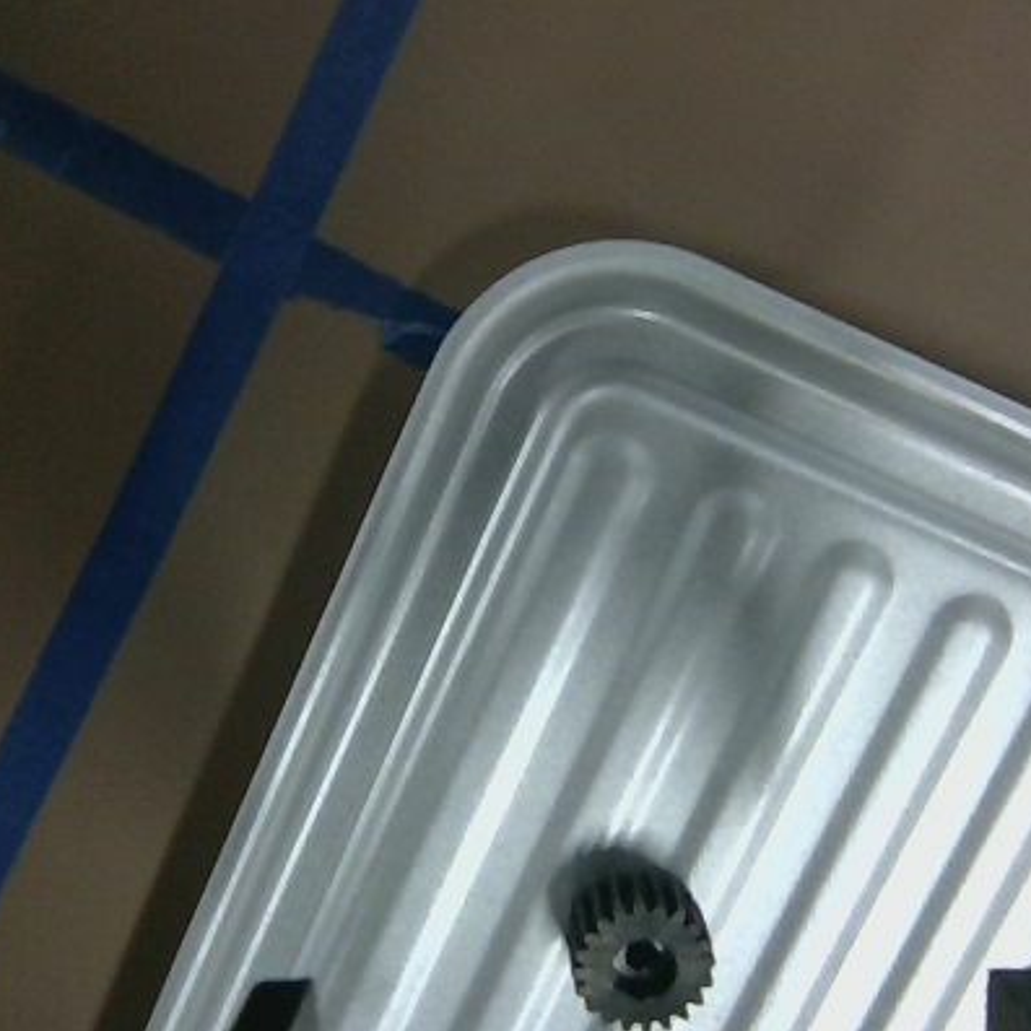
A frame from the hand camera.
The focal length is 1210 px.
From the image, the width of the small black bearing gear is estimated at 21 mm.
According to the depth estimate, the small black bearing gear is 180 mm from the camera.
